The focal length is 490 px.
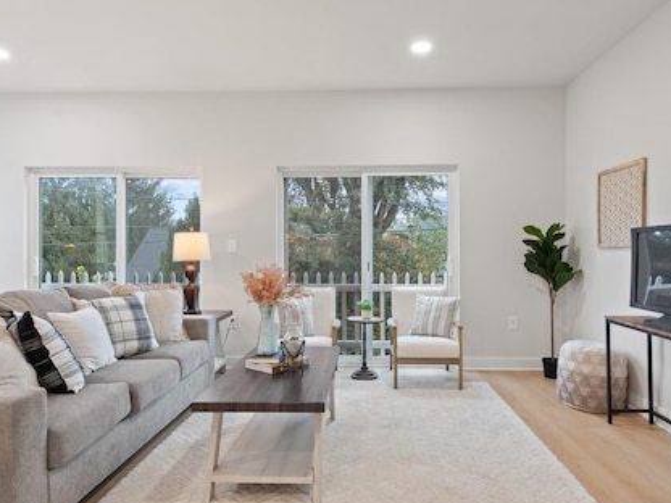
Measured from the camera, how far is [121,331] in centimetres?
327

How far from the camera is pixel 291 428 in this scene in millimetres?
2944

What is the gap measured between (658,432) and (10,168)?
609 cm

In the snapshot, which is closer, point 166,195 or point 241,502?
point 241,502

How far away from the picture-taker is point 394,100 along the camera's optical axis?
4878 millimetres

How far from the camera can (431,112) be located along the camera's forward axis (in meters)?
4.86

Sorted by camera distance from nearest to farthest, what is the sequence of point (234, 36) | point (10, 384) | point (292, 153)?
point (10, 384) < point (234, 36) < point (292, 153)

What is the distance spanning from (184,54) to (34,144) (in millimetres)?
2150

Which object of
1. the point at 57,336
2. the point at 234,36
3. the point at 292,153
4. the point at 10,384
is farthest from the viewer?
the point at 292,153

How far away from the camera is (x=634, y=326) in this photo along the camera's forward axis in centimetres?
292

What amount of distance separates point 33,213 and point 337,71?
347cm

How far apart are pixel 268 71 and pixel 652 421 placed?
4077 millimetres

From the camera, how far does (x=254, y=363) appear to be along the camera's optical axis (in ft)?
9.49

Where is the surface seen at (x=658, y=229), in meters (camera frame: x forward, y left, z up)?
(3.00, -2.02, 0.14)

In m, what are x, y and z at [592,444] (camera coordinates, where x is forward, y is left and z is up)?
(2.96, -1.58, -1.18)

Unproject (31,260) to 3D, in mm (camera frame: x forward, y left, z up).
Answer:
(5093, 3132, -92)

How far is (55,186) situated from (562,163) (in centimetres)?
519

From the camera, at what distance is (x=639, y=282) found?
10.6 feet

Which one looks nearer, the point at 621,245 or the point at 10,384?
the point at 10,384

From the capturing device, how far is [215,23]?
348cm

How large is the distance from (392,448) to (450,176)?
9.88 ft

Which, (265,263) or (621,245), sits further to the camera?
(265,263)

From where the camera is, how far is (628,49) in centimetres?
367
